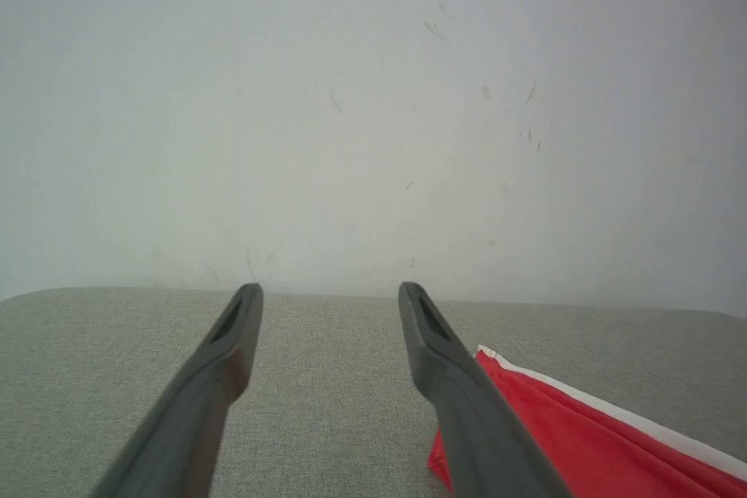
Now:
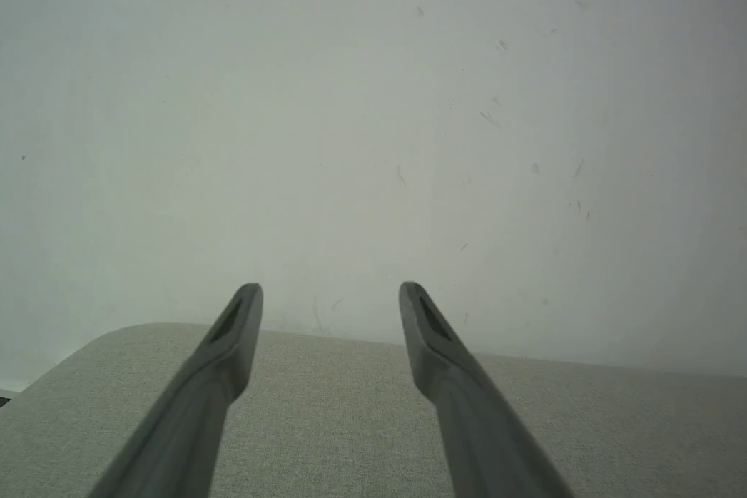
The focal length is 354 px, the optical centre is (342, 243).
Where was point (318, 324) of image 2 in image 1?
[253, 278]
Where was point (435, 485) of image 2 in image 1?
[368, 457]
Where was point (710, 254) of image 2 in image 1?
[655, 188]
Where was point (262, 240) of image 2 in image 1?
[179, 185]
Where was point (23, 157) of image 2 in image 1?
out of view
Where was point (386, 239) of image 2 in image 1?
[323, 180]
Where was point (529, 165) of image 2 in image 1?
[479, 92]
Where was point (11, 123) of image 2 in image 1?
out of view
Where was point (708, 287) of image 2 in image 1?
[650, 222]
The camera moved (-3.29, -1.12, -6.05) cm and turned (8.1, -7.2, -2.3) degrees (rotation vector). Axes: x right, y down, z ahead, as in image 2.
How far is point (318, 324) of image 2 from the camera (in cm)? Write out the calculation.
Same point in image 1: (253, 278)
Lens distortion: small
Without the rotation = (253, 278) rotated by (-8.1, 7.2, 2.3) degrees = (295, 325)
Shift in x = 295 - 318 = -23 px
Pixels from centre = 295 - 342 = -47 px
Depth = (focal length × move right - pixels from centre × move ahead) / shift = (354 × (-3.29) - (-47) × (-6.05)) / (-23) = (-1164.66 - 284.35) / (-23) = -1449.01 / (-23) = 63.0 cm
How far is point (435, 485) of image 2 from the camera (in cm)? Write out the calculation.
Same point in image 1: (368, 457)
Lens distortion: small
Without the rotation = (368, 457) rotated by (-8.1, 7.2, 2.3) degrees = (408, 539)
Shift in y = 539 - 485 = 54 px
Pixels from centre = 539 - 243 = 296 px
Depth = (focal length × move down - pixels from centre × move ahead) / shift = (354 × (-1.12) - 296 × (-6.05)) / 54 = (-396.48 - (-1790.8)) / 54 = 1394.32 / 54 = 25.8 cm
